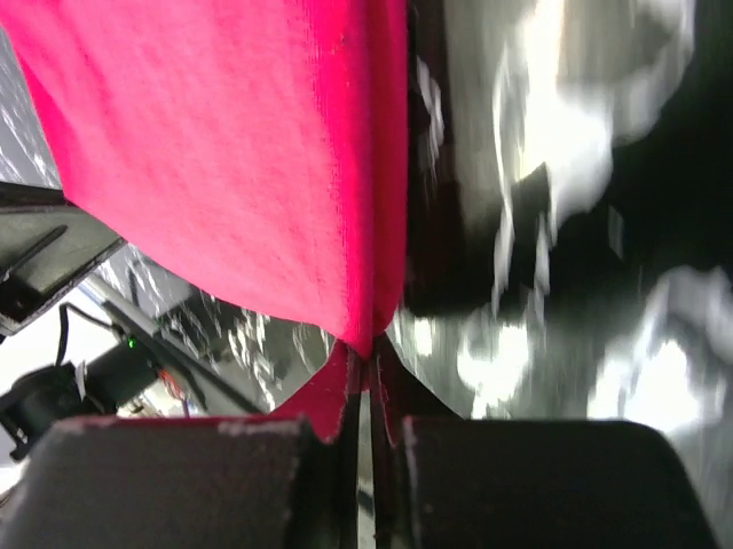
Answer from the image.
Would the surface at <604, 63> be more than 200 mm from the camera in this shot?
no
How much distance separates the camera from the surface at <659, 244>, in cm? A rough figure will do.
8 cm
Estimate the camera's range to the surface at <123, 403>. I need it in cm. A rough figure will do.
49 cm
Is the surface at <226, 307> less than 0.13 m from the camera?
no
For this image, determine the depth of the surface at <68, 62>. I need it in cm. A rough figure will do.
15 cm
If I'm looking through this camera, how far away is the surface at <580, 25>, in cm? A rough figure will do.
7 cm
